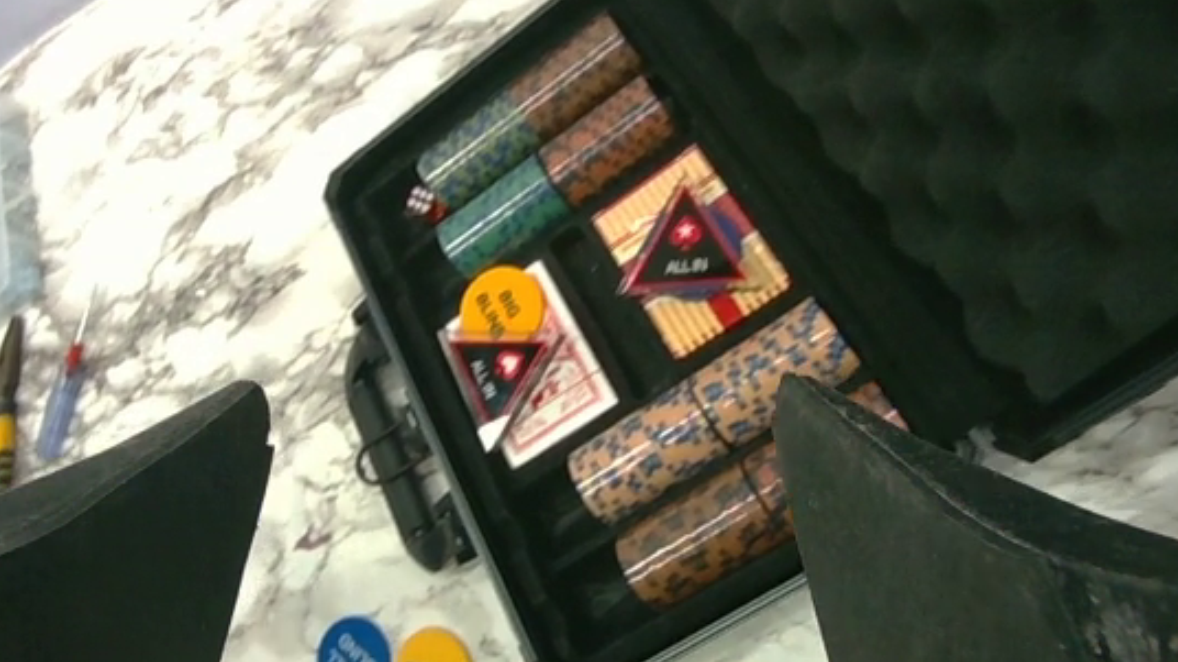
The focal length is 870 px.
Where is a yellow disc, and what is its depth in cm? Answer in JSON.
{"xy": [499, 298], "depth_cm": 46.2}
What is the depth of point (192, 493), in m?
0.12
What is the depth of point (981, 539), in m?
0.08
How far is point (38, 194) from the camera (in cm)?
70.5
